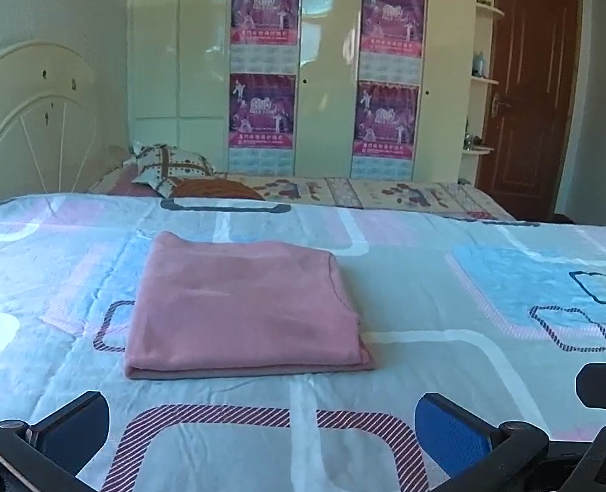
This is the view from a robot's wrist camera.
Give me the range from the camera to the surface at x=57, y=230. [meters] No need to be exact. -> The depth is 0.72 meters.
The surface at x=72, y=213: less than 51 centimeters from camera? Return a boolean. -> false
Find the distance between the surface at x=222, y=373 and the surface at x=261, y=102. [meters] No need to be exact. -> My estimate is 2.48 meters.
